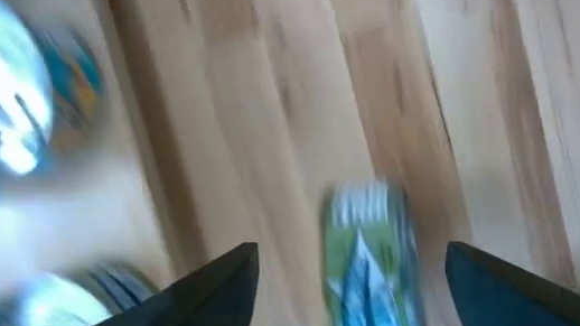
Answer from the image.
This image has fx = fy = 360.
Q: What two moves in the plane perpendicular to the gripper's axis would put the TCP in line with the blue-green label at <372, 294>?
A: right: 1.1 centimetres / down: 3.7 centimetres
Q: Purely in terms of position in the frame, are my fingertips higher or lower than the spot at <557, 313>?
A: higher
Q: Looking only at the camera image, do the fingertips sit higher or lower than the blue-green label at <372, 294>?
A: higher
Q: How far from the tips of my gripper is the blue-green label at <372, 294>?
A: 5.3 centimetres
